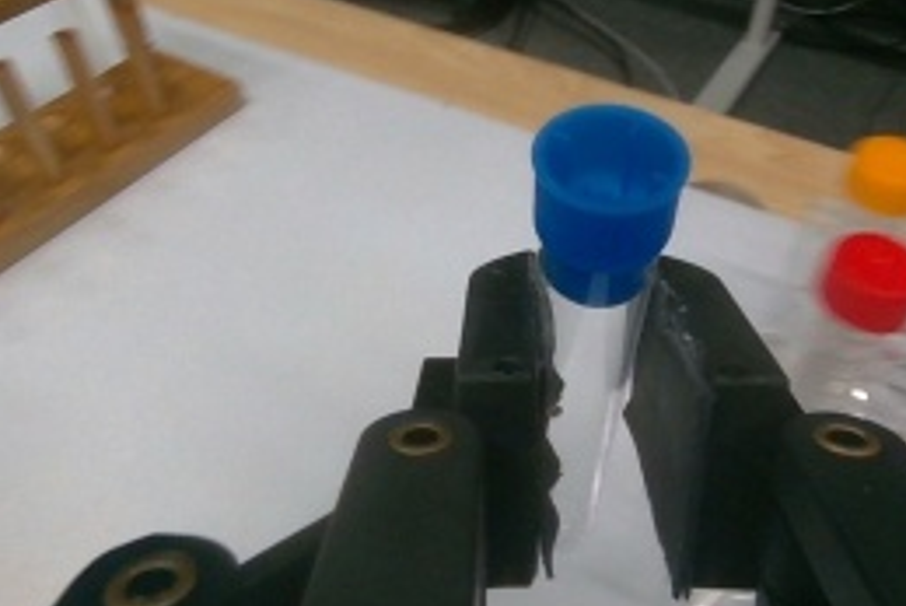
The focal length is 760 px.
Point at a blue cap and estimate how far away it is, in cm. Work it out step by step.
Pixel: (610, 148)
Opposite edges: (536, 206), (676, 206)
Size in the image = 676 - 536 = 140 px
Physical size ~ 1.2 cm
Distance from the camera = focal length * physical size / size in the image = 760 * 1.2 / 140 = 6.5 cm
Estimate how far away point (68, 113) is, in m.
0.38
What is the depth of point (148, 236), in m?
0.34
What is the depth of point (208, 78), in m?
0.40
